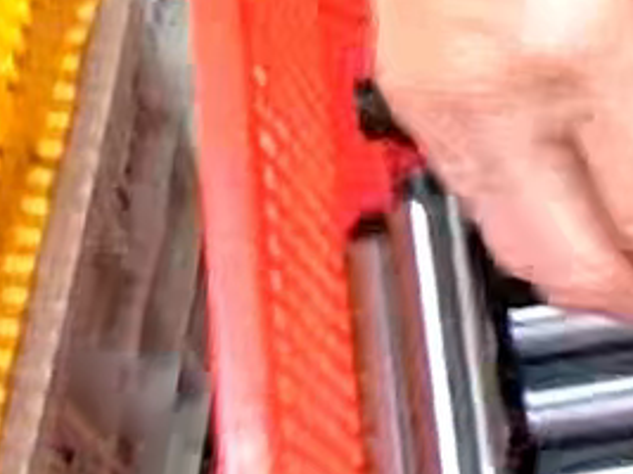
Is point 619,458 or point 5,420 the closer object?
point 619,458

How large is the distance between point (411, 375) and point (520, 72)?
0.15 metres

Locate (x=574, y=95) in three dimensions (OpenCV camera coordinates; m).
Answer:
(0.051, -0.028, 0.309)

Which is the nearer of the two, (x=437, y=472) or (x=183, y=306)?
(x=437, y=472)

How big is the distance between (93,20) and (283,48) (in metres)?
0.24

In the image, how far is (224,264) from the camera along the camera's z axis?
40.7 centimetres

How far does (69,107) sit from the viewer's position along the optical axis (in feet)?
2.38

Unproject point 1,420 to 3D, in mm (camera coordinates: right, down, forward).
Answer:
(-126, 75, 663)

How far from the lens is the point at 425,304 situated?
1.465 ft

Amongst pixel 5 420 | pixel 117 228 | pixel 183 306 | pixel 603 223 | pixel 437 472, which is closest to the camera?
pixel 603 223

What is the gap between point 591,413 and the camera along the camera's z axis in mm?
445

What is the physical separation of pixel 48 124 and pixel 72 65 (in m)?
0.03

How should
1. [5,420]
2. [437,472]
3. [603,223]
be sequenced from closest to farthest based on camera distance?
[603,223]
[437,472]
[5,420]

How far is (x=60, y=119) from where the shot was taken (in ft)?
2.36

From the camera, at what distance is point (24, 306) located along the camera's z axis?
2.247 feet

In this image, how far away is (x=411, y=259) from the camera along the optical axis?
45.5 centimetres

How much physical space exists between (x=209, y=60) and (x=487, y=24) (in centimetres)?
12.4

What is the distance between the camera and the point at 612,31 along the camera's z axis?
307 millimetres

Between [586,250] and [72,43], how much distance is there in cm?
44.8

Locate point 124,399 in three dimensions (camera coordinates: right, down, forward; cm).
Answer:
(-9.5, 8.2, 81.0)

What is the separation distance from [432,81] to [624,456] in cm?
15.4

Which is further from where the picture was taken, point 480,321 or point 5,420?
point 5,420

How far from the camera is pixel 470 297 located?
0.44 metres
